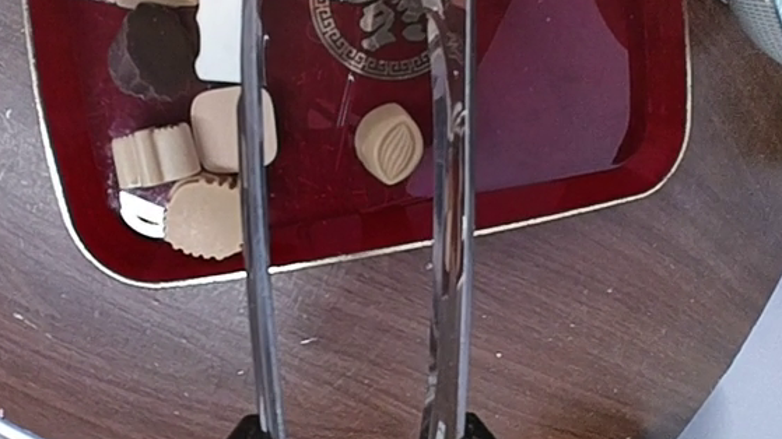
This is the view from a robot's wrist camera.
Between saying the red tray near 584,87 is on the photo's right and saying it is on the photo's left, which is accurate, the second or the first?
the first
Is the claim 'the red tray near 584,87 is not on the left side of the photo' correct?
yes
